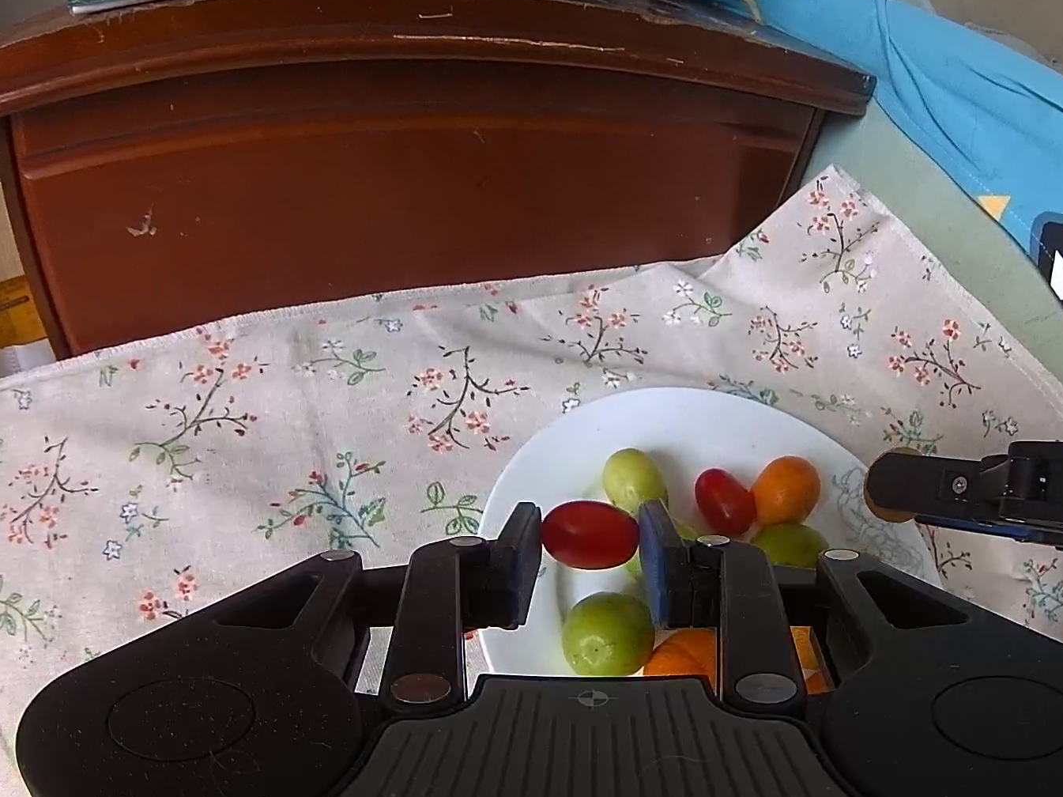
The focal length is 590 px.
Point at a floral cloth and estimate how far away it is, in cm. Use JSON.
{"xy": [238, 445], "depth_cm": 21.4}
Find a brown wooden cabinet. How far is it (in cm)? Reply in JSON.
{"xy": [405, 143], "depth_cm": 23.6}
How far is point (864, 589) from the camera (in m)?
0.082
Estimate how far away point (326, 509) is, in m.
0.206
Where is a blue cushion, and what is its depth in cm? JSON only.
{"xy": [1027, 143], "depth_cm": 23.2}
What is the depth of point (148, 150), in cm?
17.6
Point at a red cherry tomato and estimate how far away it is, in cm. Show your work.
Position in the image: (589, 533)
Edges: (589, 500), (589, 569)
Size in the image = 569 − 500 = 69 px
Physical size ≈ 1.7 cm
Depth = focal length × physical size ÷ size in the image = 590 × 1.7 ÷ 69 = 14.5 cm
